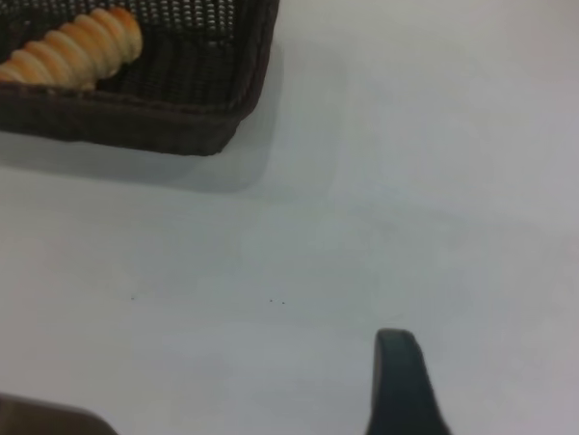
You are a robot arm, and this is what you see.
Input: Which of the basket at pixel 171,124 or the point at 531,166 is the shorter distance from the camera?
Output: basket at pixel 171,124
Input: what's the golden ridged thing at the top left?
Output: It looks like a spiral-shaped bread roll or pastry.
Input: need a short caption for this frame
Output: Pastry in a dark basket on a white table
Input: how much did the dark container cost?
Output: Can't tell from the photo.
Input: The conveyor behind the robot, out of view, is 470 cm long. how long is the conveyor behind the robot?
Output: The conveyor is 470 cm long.
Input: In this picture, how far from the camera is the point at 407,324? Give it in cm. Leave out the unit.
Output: 45.2
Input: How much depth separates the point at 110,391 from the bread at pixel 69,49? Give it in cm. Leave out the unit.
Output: 6.8
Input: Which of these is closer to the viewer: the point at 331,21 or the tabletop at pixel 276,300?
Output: tabletop at pixel 276,300
